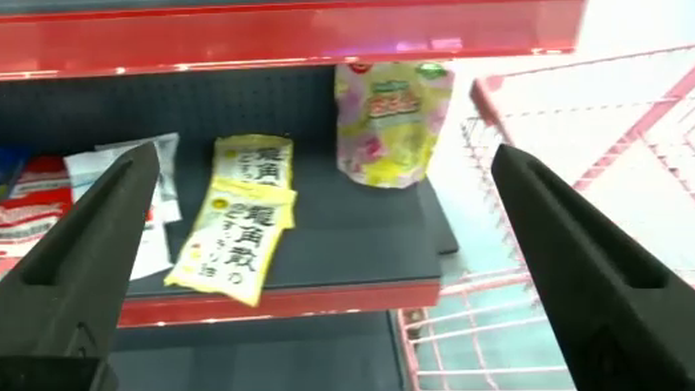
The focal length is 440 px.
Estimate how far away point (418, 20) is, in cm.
29.2
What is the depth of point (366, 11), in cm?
28.8
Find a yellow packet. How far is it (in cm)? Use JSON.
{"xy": [245, 212], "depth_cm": 65.4}
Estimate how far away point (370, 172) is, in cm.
68.9
